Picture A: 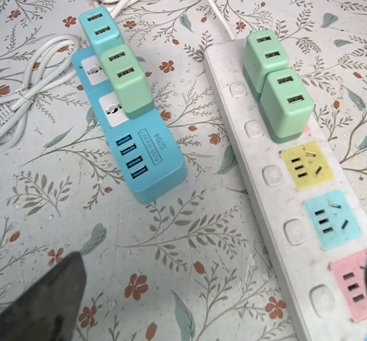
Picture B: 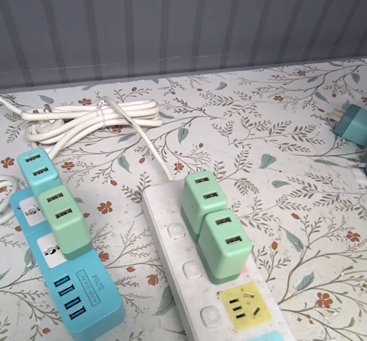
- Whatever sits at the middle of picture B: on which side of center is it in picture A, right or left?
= right
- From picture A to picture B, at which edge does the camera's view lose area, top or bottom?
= bottom
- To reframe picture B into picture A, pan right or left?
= left
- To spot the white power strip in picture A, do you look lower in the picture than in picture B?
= no
